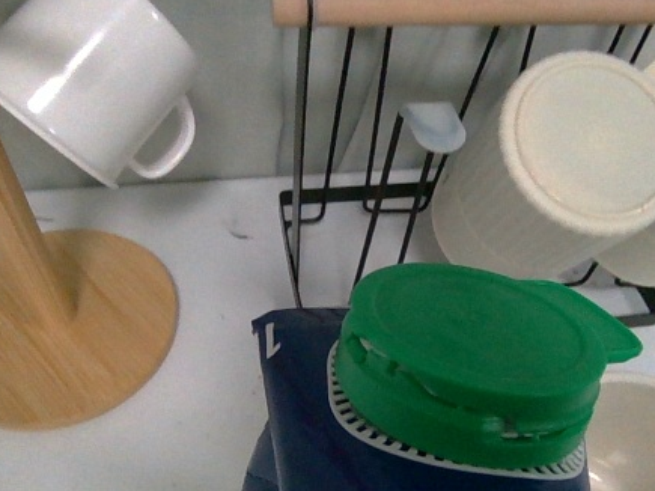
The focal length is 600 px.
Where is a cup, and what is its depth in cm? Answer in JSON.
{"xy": [89, 67], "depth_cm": 22.3}
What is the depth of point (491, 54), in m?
0.32
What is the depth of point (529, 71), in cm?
22.3
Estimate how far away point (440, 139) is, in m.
0.21
